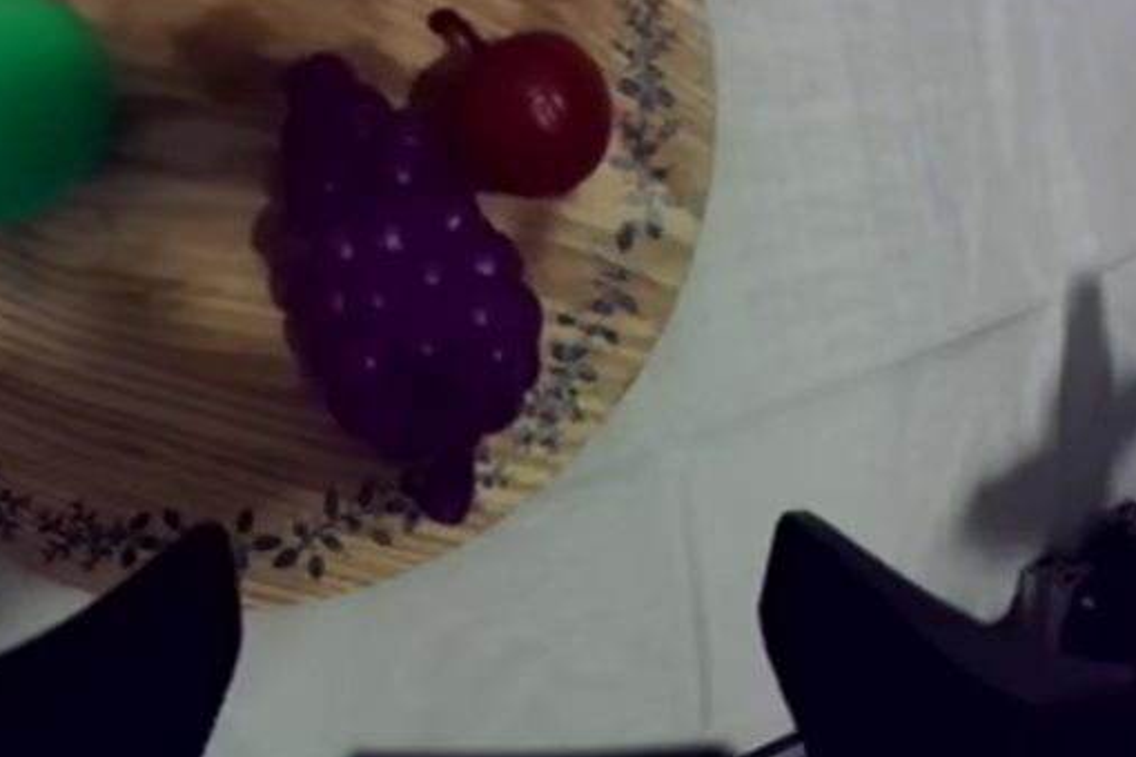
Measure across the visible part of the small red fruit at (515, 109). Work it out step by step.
True size ≈ 4.7 cm
Endpoints: (446, 94), (611, 131)
Size in the image = √((611 − 446)² + (131 − 94)²) = 169 px
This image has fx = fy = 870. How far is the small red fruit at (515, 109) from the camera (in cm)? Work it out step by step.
Depth = focal length × true size / size in the image = 870 × 4.7 / 169 = 24.2 cm
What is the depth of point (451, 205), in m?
0.227
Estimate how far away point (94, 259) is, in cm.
24.8
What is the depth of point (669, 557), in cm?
31.9
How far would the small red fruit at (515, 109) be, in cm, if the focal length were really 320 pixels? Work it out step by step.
Depth = focal length × true size / size in the image = 320 × 4.7 / 169 = 8.9 cm
